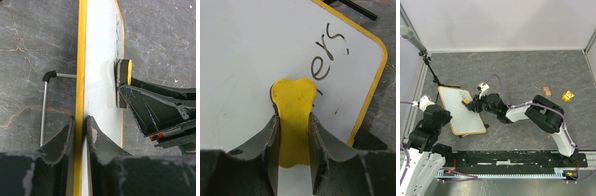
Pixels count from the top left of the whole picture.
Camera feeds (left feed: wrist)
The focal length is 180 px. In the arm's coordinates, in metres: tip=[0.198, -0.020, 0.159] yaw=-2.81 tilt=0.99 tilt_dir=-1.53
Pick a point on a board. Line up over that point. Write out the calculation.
Board: pixel (103, 89)
Spot straight below the gripper: (44, 113)
Gap right in the picture ≈ 0.044 m
Gap up in the picture ≈ 0.030 m
Picture right, in the arm's axes = (cos(yaw), sin(yaw)) = (cos(-2.81), sin(-2.81)) = (-0.946, -0.326)
Picture up, in the arm's axes = (-sin(yaw), cos(yaw)) = (0.326, -0.946)
Move = gap right × picture right + gap up × picture up = 0.044 × (-0.946, -0.326) + 0.030 × (0.326, -0.946) = (-0.032, -0.043) m
Target = tip + move = (0.198, -0.020) + (-0.032, -0.043) = (0.166, -0.063) m
Distance to move = √((-0.032)² + (-0.043)²) = 0.054 m
Lined up already (within 0.02 m)? 0.054 ≥ 0.02, so no
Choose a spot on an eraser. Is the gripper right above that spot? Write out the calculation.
Eraser: pixel (123, 75)
Spot straight below the gripper: (44, 113)
Gap right in the picture ≈ 0.095 m
Gap up in the picture ≈ 0.056 m
Picture right, in the arm's axes = (cos(yaw), sin(yaw)) = (cos(-2.81), sin(-2.81)) = (-0.946, -0.326)
Picture up, in the arm's axes = (-sin(yaw), cos(yaw)) = (0.326, -0.946)
Move = gap right × picture right + gap up × picture up = 0.095 × (-0.946, -0.326) + 0.056 × (0.326, -0.946) = (-0.072, -0.084) m
Target = tip + move = (0.198, -0.020) + (-0.072, -0.084) = (0.126, -0.104) m
Distance to move = √((-0.072)² + (-0.084)²) = 0.111 m
Lined up (within 0.02 m)? 0.111 ≥ 0.02, so no
